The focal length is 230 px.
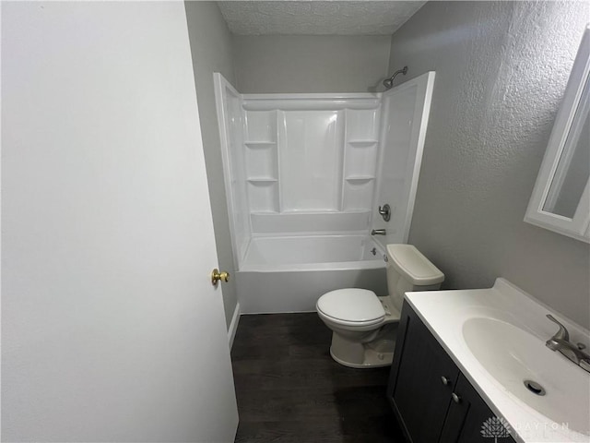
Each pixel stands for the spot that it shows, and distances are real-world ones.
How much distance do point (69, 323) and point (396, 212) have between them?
210cm

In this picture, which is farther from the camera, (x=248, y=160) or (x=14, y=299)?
(x=248, y=160)

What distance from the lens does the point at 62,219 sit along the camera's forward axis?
1.12 ft

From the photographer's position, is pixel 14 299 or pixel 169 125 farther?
pixel 169 125

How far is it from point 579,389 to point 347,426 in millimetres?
1015

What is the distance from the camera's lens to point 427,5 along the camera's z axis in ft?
5.06

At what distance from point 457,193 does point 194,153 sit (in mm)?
1359

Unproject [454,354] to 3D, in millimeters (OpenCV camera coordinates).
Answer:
(532, 443, 771)

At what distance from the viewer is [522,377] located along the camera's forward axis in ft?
2.64

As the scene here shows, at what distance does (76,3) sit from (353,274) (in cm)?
199

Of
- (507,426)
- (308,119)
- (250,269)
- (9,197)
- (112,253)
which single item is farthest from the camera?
(308,119)

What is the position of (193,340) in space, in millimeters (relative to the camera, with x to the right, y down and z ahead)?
(-324, 377, 739)

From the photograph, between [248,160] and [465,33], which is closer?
[465,33]

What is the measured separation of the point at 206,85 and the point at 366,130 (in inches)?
65.4

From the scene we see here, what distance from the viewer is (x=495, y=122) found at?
1.06 m

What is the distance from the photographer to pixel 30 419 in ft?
1.00

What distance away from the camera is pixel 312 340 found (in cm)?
180

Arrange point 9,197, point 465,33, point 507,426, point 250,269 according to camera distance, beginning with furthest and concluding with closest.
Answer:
point 250,269
point 465,33
point 507,426
point 9,197

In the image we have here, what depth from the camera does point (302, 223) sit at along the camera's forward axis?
2729mm

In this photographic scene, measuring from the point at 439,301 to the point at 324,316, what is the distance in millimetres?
683

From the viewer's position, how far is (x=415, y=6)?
5.28 ft

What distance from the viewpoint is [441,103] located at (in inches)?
56.2

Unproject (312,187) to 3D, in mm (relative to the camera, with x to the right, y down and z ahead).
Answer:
(194, -383, 2639)
